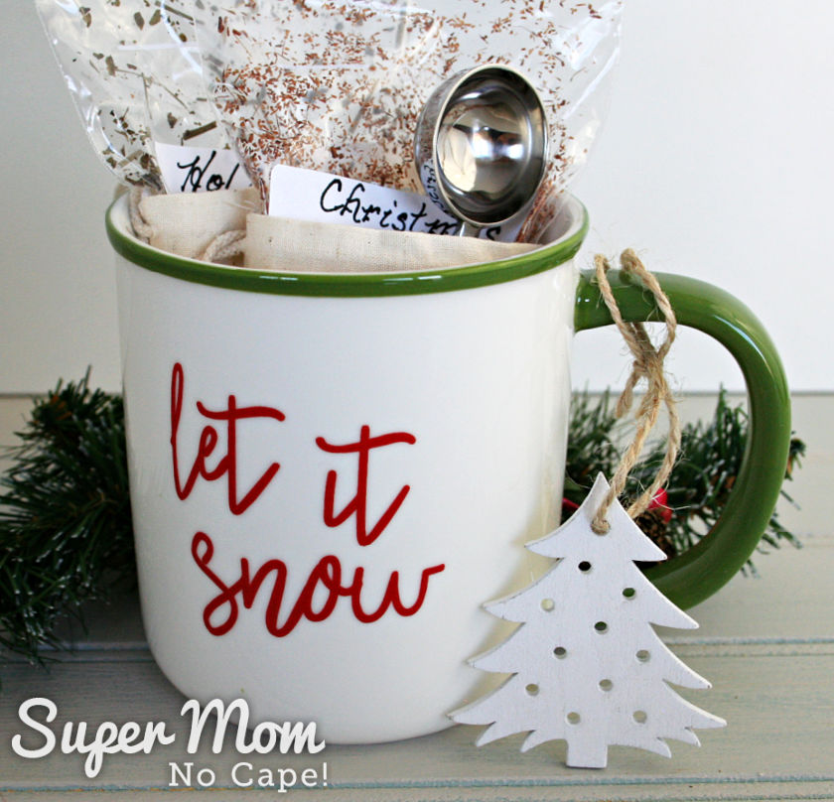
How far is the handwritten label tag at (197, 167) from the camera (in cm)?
39.8
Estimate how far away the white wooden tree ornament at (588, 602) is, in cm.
37.2
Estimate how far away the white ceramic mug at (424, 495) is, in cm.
36.2
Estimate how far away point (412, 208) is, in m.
0.379
